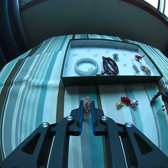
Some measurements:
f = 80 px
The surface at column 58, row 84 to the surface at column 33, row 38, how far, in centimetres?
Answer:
~76.8 cm
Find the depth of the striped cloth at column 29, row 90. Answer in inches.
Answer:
~7.4 in
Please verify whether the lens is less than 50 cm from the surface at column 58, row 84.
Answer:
yes
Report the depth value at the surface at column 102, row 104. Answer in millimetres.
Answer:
~168 mm
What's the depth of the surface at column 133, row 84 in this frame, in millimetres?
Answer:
~197 mm
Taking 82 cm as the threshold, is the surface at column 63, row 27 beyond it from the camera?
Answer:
no
